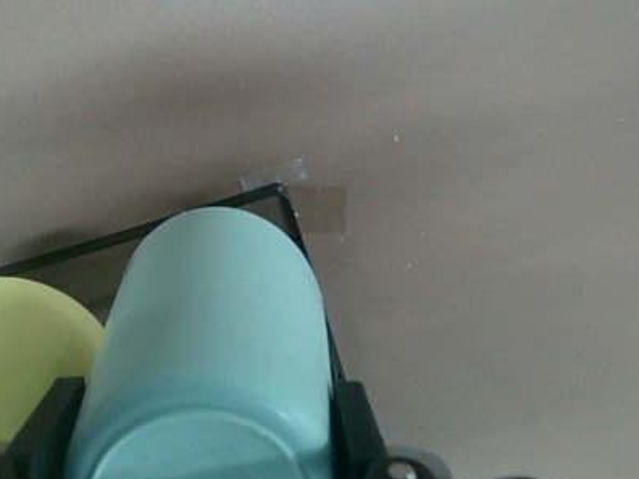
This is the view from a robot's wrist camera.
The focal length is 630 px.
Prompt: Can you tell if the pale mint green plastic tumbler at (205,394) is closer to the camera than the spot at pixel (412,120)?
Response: yes

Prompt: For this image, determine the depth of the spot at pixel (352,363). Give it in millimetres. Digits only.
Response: 329

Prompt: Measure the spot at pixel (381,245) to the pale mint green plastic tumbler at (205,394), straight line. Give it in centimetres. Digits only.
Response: 19.4

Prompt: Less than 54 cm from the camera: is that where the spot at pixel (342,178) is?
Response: yes

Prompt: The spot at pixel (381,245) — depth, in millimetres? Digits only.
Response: 307

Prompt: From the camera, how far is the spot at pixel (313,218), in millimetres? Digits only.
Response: 297

